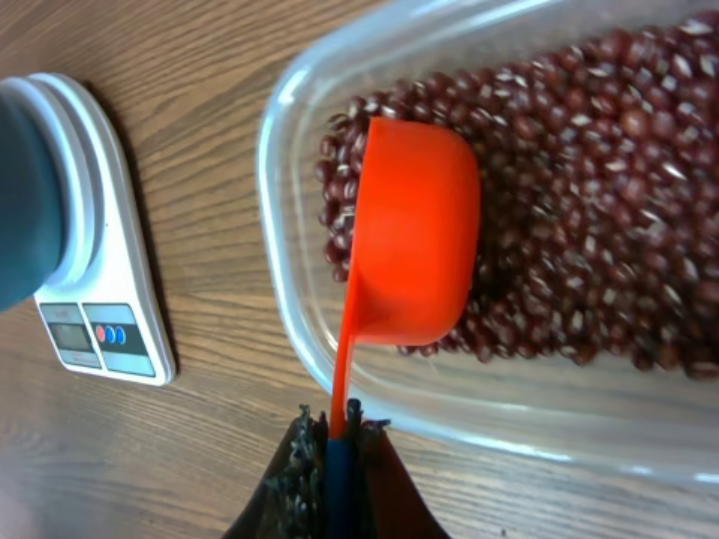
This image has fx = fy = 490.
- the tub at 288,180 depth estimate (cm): 15.4
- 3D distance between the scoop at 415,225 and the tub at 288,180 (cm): 5.4
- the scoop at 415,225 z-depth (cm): 11.8
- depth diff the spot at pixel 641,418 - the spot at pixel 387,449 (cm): 4.0
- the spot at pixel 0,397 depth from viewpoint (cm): 56.1
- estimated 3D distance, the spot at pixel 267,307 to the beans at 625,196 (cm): 18.9
